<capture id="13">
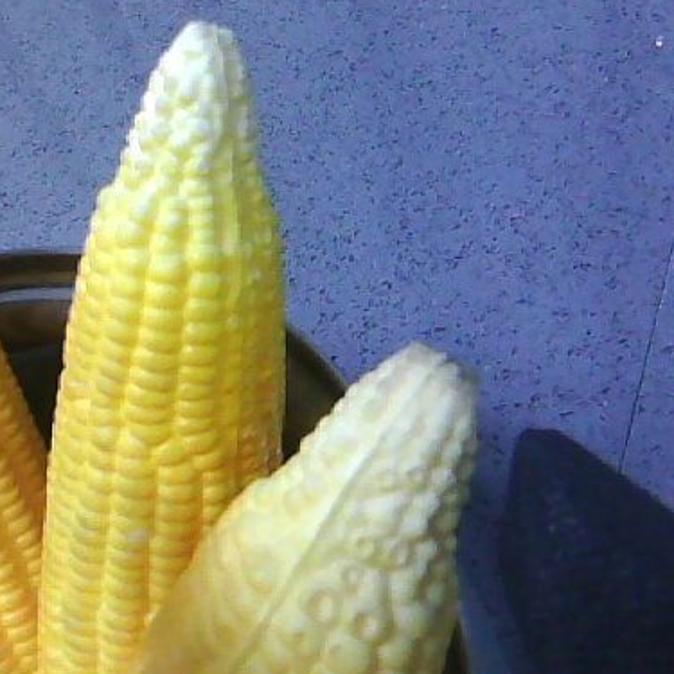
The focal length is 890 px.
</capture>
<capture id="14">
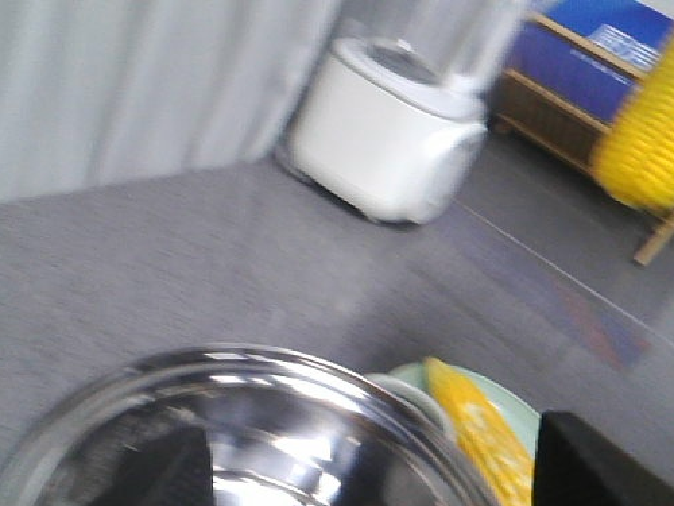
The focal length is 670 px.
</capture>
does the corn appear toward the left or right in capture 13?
left

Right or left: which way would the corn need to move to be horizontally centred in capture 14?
left

